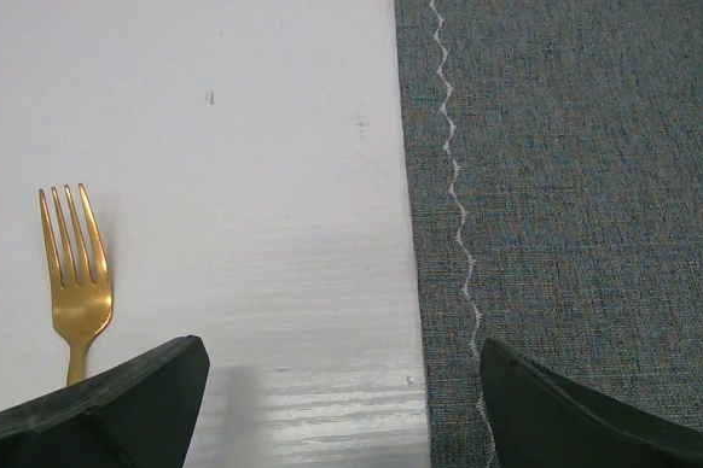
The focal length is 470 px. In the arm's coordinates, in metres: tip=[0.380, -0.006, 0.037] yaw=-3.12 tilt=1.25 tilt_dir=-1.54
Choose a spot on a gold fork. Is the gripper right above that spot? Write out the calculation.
Gold fork: at (80, 288)
Where the gripper would land: (346, 366)
Offset right in the picture ≈ -0.107 m
Offset up in the picture ≈ 0.030 m
Picture right, in the arm's axes = (cos(yaw), sin(yaw)) = (cos(-3.12), sin(-3.12)) = (-1.000, -0.022)
Picture up, in the arm's axes = (-sin(yaw), cos(yaw)) = (0.022, -1.000)
Move = offset right * picture right + offset up * picture up = -0.107 * (-1.000, -0.022) + 0.030 * (0.022, -1.000) = (0.108, -0.028) m
New position = tip + move = (0.380, -0.006) + (0.108, -0.028) = (0.488, -0.034) m
Length of the move = sqrt(0.108^2 + (-0.028)^2) = 0.112 m
Lined up (within 0.02 m)? 0.112 >= 0.02, so no
